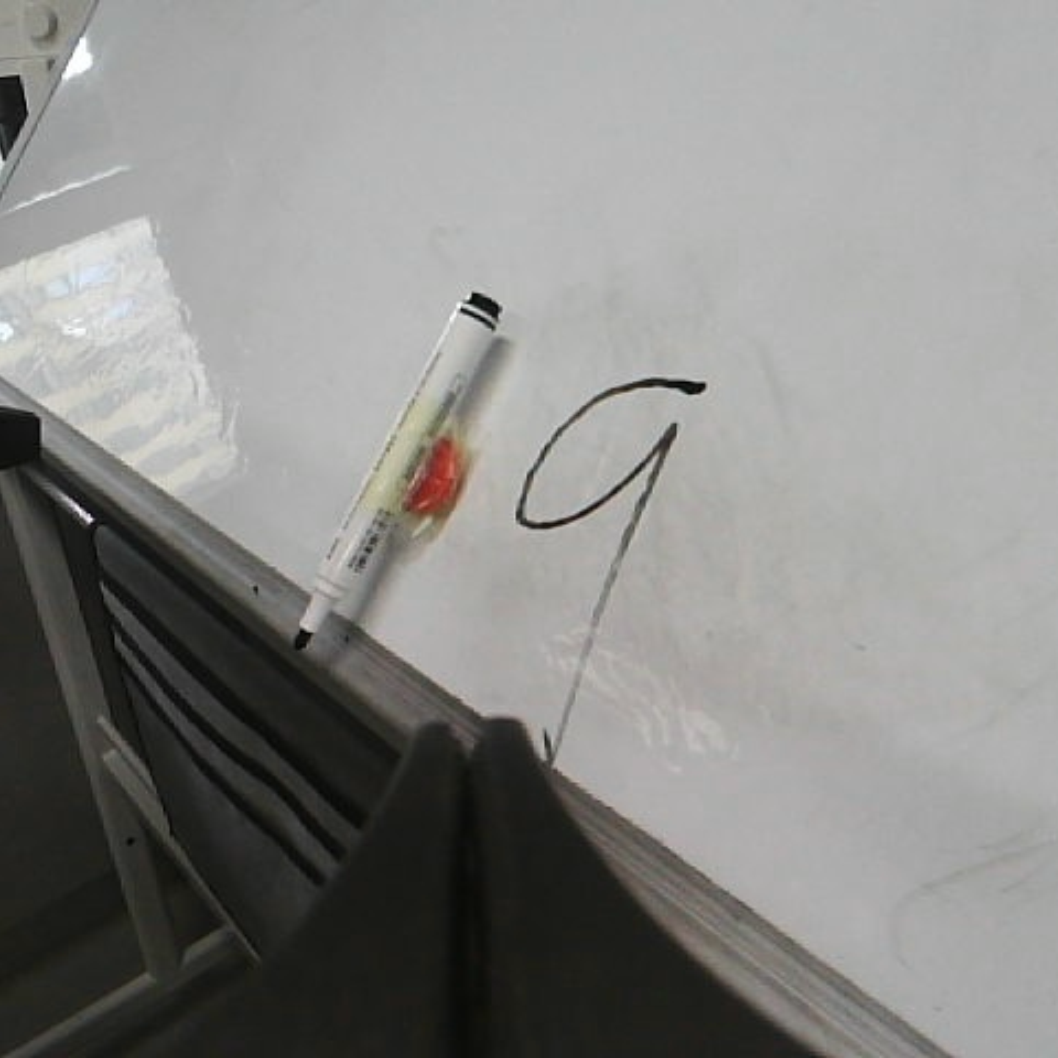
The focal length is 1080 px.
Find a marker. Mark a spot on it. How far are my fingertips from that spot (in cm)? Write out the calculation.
Where the fingertips would meet: at (471, 799), depth ≈ 11.7 cm
Marker: at (468, 336), depth ≈ 37.8 cm
Ahead = object depth - fingertip depth = 37.8 - 11.7 = 26.1 cm
Right of the fingertips ≈ 0.0 cm
Down from the fingertips ≈ -9.1 cm
Distance = √(ahead² + right² + down²) = √(26.1² + 0.0² + (-9.1)²) = 27.6 cm
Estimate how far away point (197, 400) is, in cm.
52.9
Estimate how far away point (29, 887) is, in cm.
130.0
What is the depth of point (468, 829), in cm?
9.5
